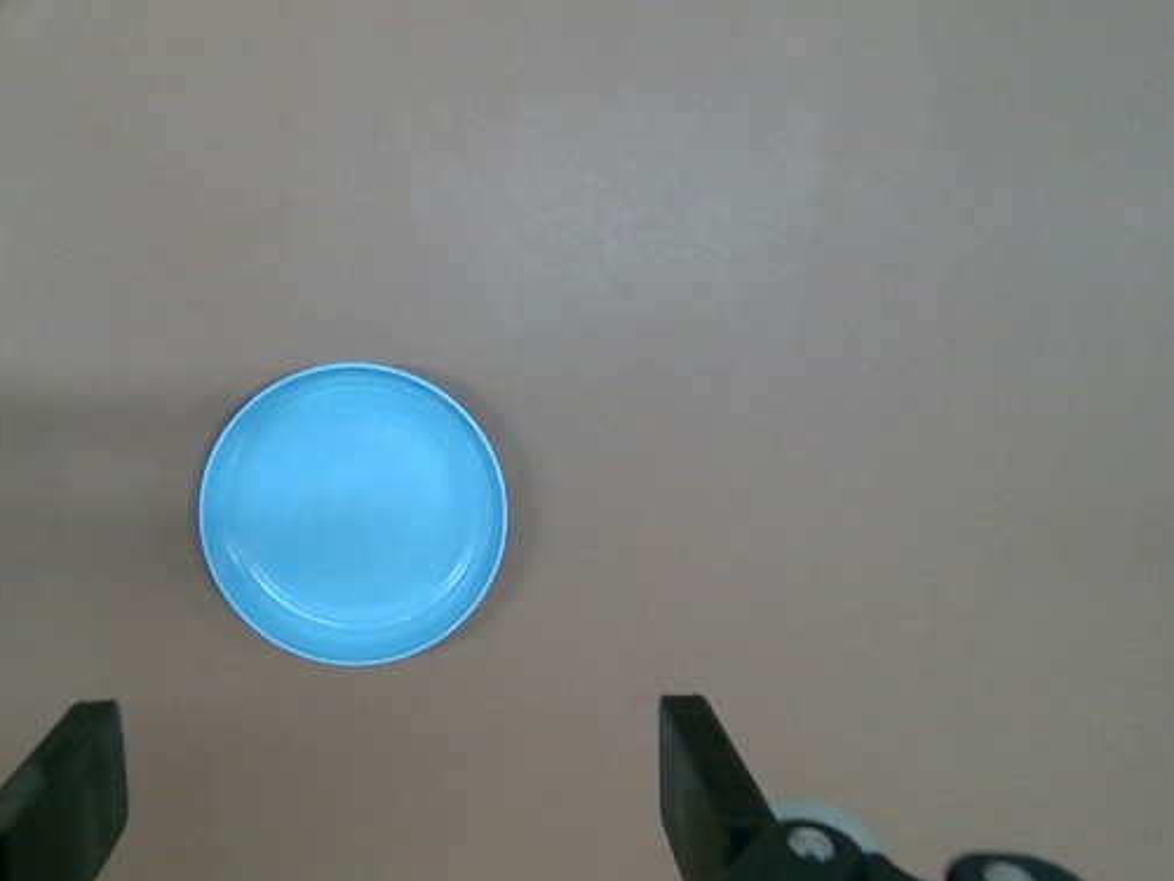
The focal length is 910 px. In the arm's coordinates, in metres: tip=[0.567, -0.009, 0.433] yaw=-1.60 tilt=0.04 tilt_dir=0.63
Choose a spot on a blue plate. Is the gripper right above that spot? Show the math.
Blue plate: pixel (351, 499)
Where the gripper would land: (448, 418)
Error right in the picture ≈ -0.065 m
Error up in the picture ≈ -0.054 m
Picture right, in the arm's axes = (cos(yaw), sin(yaw)) = (cos(-1.60), sin(-1.60)) = (-0.029, -1.000)
Picture up, in the arm's axes = (-sin(yaw), cos(yaw)) = (1.000, -0.029)
Move = error right * picture right + error up * picture up = -0.065 * (-0.029, -1.000) + (-0.054) * (1.000, -0.029) = (-0.052, 0.067) m
New position = tip + move = (0.567, -0.009) + (-0.052, 0.067) = (0.515, 0.058) m
Length of the move = sqrt((-0.052)^2 + 0.067^2) = 0.085 m
Lined up (within 0.02 m)? 0.085 >= 0.02, so no
